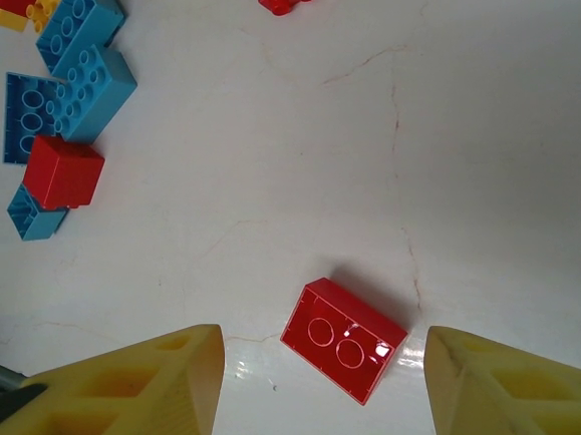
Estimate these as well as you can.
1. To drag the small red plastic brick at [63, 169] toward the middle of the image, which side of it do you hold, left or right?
right
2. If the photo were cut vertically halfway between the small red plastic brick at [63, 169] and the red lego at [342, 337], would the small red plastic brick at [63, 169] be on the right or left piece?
left
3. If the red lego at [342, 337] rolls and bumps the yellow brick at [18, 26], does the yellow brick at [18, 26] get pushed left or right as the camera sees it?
left
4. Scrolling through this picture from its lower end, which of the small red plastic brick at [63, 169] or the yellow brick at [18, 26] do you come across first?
the small red plastic brick
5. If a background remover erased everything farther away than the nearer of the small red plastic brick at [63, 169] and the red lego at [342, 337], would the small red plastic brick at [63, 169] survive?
no
